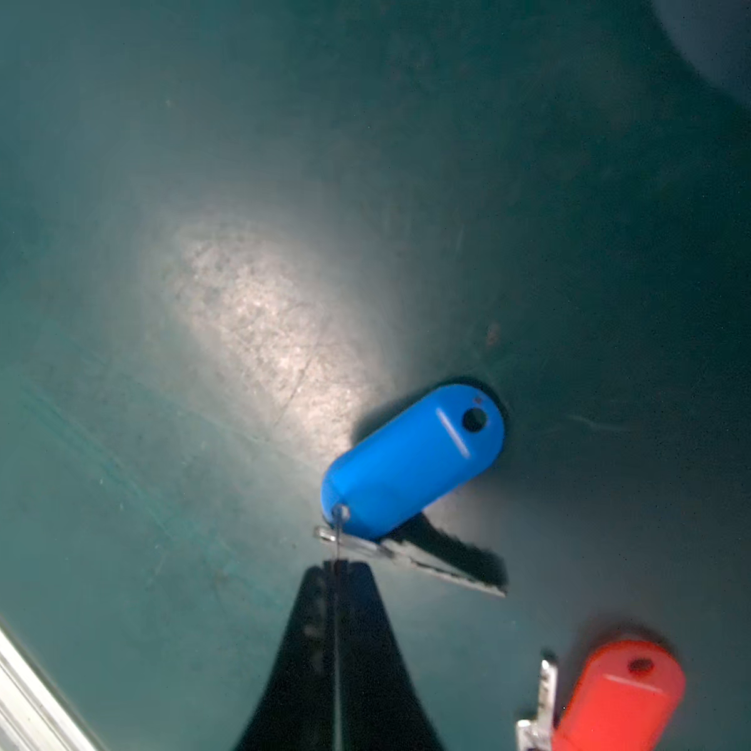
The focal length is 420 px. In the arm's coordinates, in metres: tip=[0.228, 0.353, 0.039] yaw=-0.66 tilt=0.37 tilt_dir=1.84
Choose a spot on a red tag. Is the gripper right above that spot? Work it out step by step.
Red tag: pixel (627, 694)
Going straight down, the gripper lands at: (358, 550)
Offset right in the picture ≈ 0.068 m
Offset up in the picture ≈ -0.028 m
Picture right, in the arm's axes = (cos(yaw), sin(yaw)) = (cos(-0.66), sin(-0.66)) = (0.790, -0.613)
Picture up, in the arm's axes = (-sin(yaw), cos(yaw)) = (0.613, 0.790)
Move = offset right · picture right + offset up · picture up = 0.068 · (0.790, -0.613) + (-0.028) · (0.613, 0.790) = (0.037, -0.064) m
New position = tip + move = (0.228, 0.353) + (0.037, -0.064) = (0.265, 0.289) m
Length of the move = √(0.037² + (-0.064)²) = 0.074 m
Lined up (within 0.02 m)? 0.074 ≥ 0.02, so no
